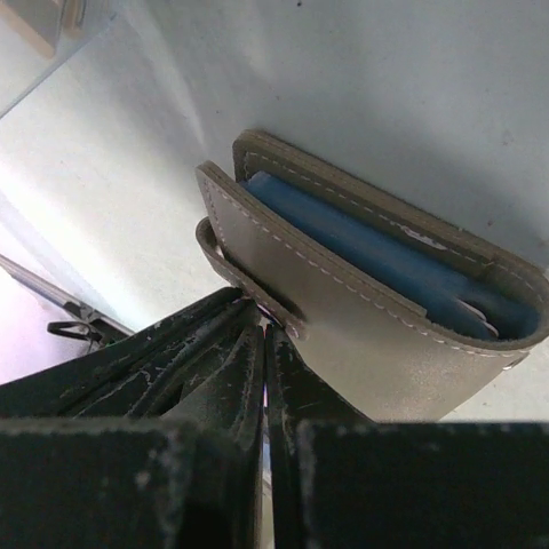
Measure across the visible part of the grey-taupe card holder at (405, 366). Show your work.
True size ≈ 7.4 cm
Edge pixels: (205, 218), (507, 368)
Size in pixels = √((507 − 205)² + (368 − 218)²) = 337 px
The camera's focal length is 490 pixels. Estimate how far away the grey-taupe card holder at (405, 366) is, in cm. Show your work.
Distance from the camera = focal length × true size ÷ size in pixels = 490 × 7.4 ÷ 337 = 10.8 cm
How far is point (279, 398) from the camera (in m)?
0.089
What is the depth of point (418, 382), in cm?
10.3
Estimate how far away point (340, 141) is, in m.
0.092
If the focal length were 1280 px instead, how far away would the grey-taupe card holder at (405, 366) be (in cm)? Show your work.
Distance from the camera = focal length × true size ÷ size in pixels = 1280 × 7.4 ÷ 337 = 28.1 cm
